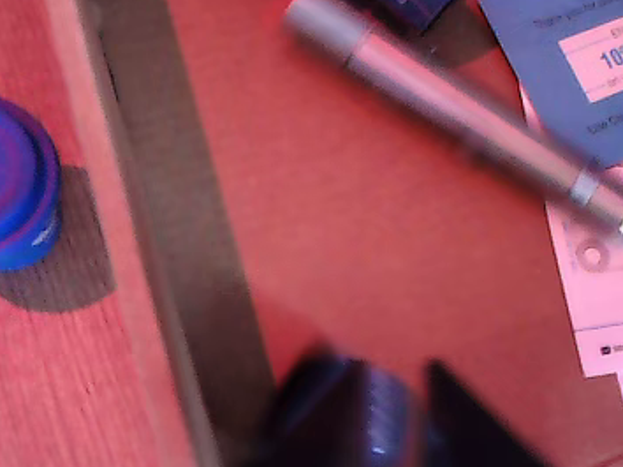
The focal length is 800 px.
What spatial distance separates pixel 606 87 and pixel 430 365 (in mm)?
102

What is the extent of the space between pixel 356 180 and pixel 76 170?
75 mm

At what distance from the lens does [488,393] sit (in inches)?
8.45

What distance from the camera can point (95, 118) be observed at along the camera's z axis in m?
0.151

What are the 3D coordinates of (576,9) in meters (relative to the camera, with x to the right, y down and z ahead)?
(0.083, -0.070, 0.243)

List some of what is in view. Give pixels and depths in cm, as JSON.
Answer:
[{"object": "silver-grey laser pointer", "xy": [460, 106], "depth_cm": 21.9}, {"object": "cardboard box", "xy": [108, 143], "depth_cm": 15.0}]

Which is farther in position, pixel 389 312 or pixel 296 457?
pixel 389 312

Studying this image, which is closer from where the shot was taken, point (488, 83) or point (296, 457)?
point (296, 457)

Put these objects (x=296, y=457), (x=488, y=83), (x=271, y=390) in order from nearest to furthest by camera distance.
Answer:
(x=296, y=457) → (x=271, y=390) → (x=488, y=83)

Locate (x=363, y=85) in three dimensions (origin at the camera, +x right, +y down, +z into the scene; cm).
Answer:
(1.5, -4.4, 23.4)

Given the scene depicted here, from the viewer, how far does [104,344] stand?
208 millimetres

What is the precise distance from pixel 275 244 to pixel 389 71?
5.7 cm

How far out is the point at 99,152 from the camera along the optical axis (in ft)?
0.489

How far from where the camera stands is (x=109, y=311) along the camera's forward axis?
21.0cm

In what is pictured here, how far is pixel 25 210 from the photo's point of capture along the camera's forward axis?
0.173 m

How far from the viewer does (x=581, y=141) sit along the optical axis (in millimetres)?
234

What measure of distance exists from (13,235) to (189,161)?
0.060m

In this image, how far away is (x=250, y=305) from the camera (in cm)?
21.4
